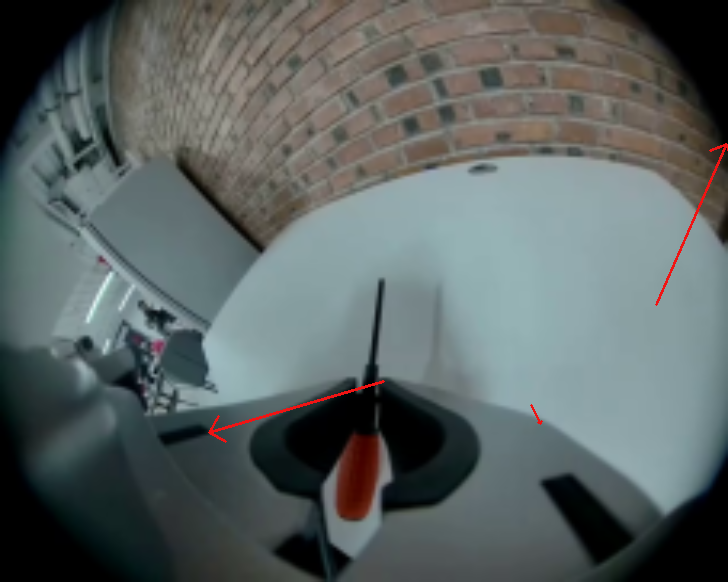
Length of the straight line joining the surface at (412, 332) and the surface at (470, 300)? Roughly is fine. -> Best guess: 6 cm.
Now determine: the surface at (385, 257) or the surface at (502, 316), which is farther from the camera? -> I'd go with the surface at (385, 257).
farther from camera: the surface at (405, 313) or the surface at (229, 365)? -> The surface at (229, 365), it's more distant.
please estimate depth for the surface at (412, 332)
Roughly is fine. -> The camera is 15 cm from the surface at (412, 332).
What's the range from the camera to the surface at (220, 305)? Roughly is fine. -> Somewhere near 73 cm.
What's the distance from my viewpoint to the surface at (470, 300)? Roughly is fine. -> Its depth is about 14 cm.
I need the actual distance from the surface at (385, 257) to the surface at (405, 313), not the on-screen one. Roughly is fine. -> My estimate is 10 cm.
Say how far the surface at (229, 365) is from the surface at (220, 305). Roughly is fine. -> Looks like 69 cm.
